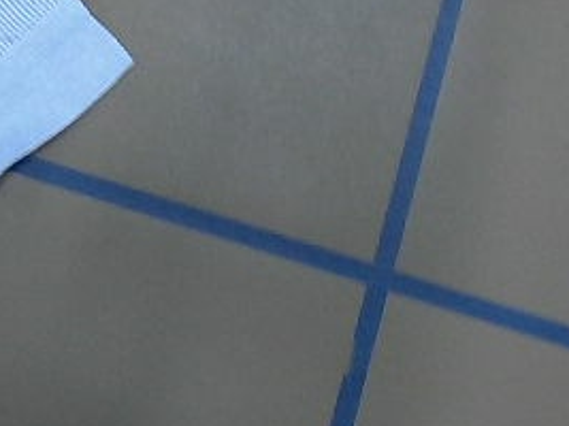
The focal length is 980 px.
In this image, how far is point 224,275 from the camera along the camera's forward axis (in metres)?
0.439

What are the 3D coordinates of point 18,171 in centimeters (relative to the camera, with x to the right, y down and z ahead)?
(-12.0, -1.9, 43.7)

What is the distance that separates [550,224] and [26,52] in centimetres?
25.6

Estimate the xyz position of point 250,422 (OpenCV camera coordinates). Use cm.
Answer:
(-1.5, 9.0, 42.6)

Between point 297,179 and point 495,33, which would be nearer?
point 297,179

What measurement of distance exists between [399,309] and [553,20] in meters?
0.166

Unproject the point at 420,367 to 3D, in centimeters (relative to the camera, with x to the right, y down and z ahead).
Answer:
(6.0, 6.8, 44.1)

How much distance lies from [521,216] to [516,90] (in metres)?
0.062

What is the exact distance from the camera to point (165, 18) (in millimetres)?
464

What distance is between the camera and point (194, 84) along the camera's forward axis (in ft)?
1.503

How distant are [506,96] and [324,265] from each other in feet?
0.401

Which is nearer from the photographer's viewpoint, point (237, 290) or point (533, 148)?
point (237, 290)

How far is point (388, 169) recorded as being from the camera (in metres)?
0.460

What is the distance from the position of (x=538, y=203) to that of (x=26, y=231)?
23.5 centimetres

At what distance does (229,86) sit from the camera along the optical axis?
18.11 inches

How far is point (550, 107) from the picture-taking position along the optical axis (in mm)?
478

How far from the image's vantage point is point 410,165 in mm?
462

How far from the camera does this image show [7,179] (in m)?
0.436

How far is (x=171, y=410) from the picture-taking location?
16.64 inches
